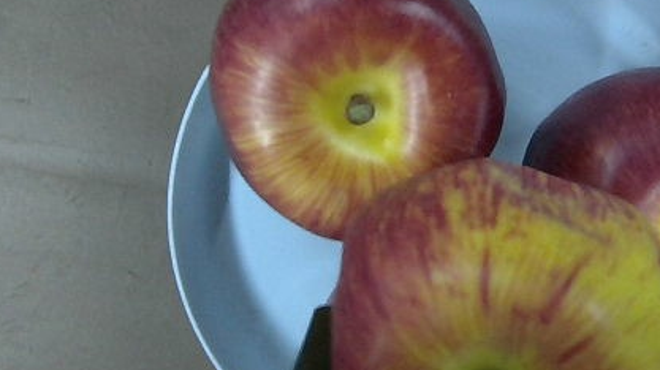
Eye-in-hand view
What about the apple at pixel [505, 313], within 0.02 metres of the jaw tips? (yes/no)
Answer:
No
